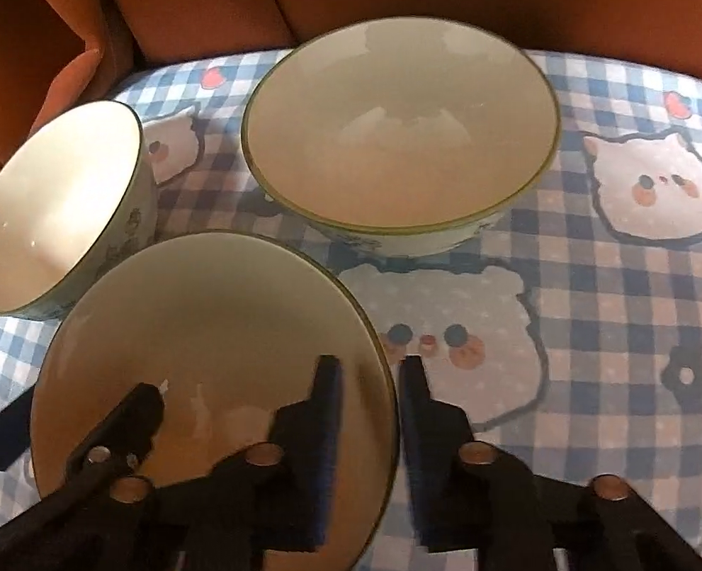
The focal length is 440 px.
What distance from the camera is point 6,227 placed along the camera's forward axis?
0.192m

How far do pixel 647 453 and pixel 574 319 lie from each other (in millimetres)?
71

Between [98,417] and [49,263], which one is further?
[49,263]

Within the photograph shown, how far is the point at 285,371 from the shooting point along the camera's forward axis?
13.6cm

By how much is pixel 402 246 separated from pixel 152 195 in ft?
0.405

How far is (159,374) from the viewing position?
0.472 feet

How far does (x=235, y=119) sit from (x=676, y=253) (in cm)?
27.8

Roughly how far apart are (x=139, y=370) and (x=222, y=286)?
45 mm

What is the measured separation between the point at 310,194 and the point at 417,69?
0.266 ft

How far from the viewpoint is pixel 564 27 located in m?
0.231

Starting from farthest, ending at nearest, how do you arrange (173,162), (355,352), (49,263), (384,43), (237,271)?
(173,162), (49,263), (384,43), (237,271), (355,352)

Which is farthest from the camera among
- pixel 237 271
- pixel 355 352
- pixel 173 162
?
pixel 173 162

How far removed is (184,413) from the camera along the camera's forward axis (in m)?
0.145

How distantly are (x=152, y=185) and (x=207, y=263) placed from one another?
0.081 meters

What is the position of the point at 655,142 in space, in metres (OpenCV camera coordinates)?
(0.187, -0.086, 0.210)

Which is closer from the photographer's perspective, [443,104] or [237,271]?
[237,271]

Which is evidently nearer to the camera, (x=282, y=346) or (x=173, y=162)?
(x=282, y=346)

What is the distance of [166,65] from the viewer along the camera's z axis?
316 millimetres

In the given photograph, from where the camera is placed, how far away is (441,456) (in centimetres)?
7.8

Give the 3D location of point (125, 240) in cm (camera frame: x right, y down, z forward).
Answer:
(-9.6, -1.8, 16.7)

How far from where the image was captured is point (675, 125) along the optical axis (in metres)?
0.214

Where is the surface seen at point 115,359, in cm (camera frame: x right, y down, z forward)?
(-8.3, 2.7, 13.7)

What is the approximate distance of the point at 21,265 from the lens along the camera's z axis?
196mm
